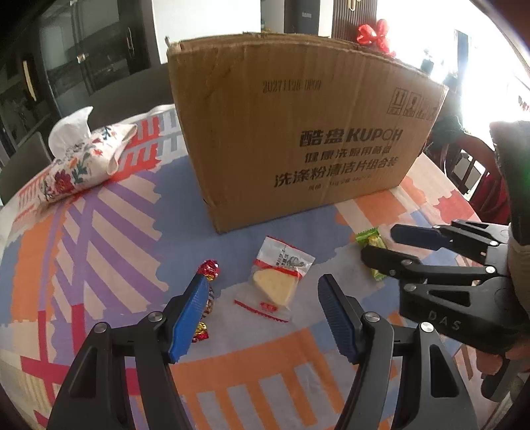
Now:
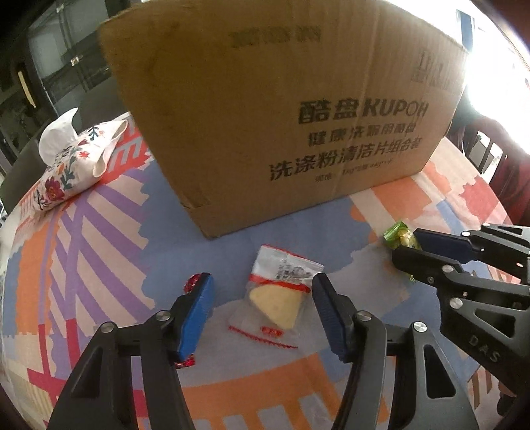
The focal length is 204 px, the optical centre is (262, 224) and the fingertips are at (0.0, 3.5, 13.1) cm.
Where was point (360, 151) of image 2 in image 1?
[344, 167]
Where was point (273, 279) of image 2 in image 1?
[274, 265]
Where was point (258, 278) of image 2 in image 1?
[261, 263]
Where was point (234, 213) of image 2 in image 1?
[243, 211]
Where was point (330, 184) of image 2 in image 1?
[320, 193]
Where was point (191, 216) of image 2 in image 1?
[209, 213]
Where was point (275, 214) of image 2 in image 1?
[274, 215]
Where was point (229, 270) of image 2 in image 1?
[235, 259]
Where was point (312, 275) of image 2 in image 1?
[306, 266]
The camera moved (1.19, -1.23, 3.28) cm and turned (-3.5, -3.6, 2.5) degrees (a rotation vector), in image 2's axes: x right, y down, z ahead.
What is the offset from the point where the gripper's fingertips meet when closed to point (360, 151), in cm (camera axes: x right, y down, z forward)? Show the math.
Match in image 1: (344, 167)
Lens distortion: too large to triangulate
Estimated depth ≈ 11.1 cm
Right of the camera ≈ 6.1 cm
Down from the camera ≈ -4.6 cm
From the fingertips = (right, down, depth) − fingertips = (6.1, -4.6, 11.1) − (0.0, 3.5, 13.1) = (6.1, -8.1, -2.0) cm
Between the fingers? no
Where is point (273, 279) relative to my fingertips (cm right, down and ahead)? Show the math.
Match in image 1: (274, 265)
Lens distortion: small
Corrected for the turn = (274, 265) rotated by (3.5, 3.6, -2.5) degrees = (288, 252)
Parallax in y = 252 − 279 = -27 px
Pixels from centre = 252 − 224 = 28 px
Depth = (focal length × move down − pixels from centre × move ahead) ÷ parallax = (204 × (-1.23) − 28 × 3.28) ÷ (-27) = (-250.92 − 91.84) ÷ (-27) = -342.76 ÷ (-27) = 12.7 cm
Right of the camera = (x − centre x) × depth ÷ focal length = (273 − 262) × 12.7 ÷ 204 = 0.7 cm
Down from the camera = (y − centre y) × depth ÷ focal length = (279 − 224) × 12.7 ÷ 204 = 3.4 cm
From the fingertips = (right, down, depth) − fingertips = (0.7, 3.4, 12.7) − (0.0, 3.5, 13.1) = (0.7, -0.1, -0.4) cm
Between the fingers? yes
